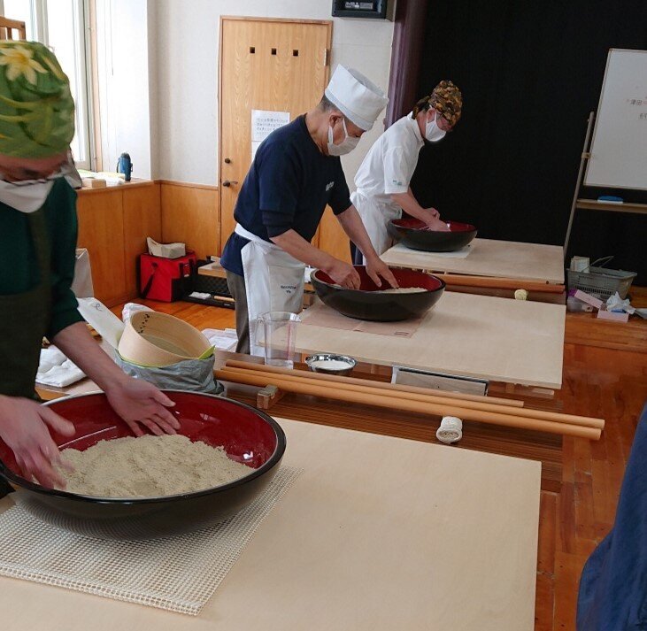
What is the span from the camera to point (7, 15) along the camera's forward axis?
4.23 metres

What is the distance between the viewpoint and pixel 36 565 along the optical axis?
78 centimetres

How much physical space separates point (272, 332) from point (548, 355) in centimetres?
77

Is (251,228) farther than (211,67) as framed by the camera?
No

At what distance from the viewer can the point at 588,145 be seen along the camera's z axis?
5020mm

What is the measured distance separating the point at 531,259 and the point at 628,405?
42.0 inches

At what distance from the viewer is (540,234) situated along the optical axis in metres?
5.39

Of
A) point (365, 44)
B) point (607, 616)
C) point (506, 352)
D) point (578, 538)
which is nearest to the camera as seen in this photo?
point (607, 616)

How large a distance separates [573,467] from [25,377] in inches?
96.1

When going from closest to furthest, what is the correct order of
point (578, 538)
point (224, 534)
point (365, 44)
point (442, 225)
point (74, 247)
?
point (224, 534) → point (74, 247) → point (578, 538) → point (442, 225) → point (365, 44)

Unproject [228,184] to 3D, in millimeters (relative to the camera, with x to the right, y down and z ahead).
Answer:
(-767, -1060, 5242)

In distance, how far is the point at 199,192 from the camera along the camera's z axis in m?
5.34

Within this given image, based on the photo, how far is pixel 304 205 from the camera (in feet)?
7.51

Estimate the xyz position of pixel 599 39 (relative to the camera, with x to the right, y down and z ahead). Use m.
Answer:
(2.09, -2.09, 4.89)

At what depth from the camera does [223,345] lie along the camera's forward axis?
3838 millimetres

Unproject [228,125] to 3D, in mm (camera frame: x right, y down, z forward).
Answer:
(-748, -1504, 5117)

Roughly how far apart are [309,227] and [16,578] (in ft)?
5.77

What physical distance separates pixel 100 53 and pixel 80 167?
90 centimetres

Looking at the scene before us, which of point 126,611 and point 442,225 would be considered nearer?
point 126,611

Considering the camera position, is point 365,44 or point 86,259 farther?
point 365,44

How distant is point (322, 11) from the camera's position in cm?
469

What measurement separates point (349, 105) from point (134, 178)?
358cm

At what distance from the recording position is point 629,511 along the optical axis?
56 cm
